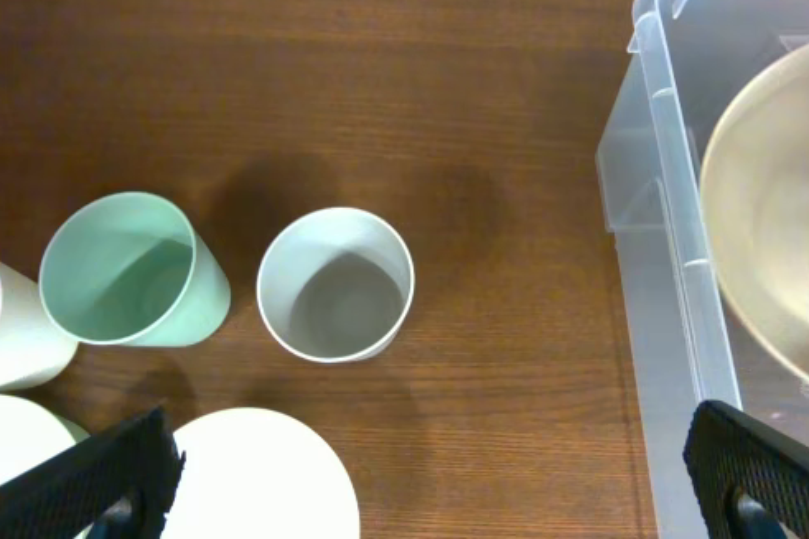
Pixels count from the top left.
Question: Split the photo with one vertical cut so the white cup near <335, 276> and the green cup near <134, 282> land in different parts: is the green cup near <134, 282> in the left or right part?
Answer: left

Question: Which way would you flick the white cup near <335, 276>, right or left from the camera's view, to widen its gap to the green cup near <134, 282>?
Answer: right

